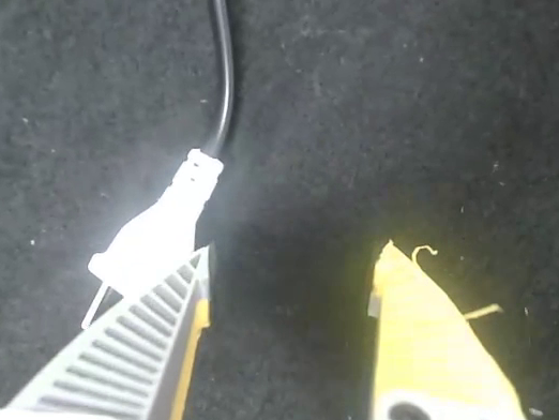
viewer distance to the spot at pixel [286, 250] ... 0.130 m
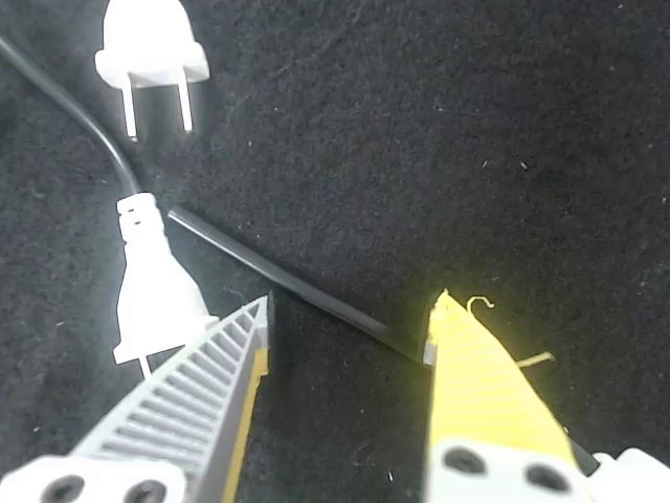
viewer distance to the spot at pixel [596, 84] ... 0.129 m
